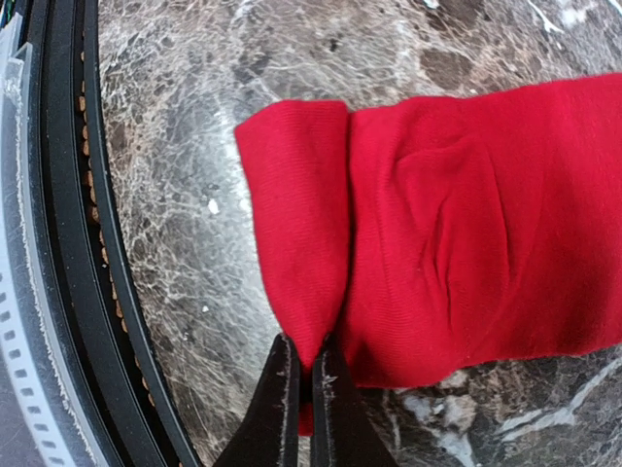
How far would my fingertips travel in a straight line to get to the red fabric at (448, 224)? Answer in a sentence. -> The distance separating the red fabric at (448, 224) from the fingertips is 5.0 centimeters.
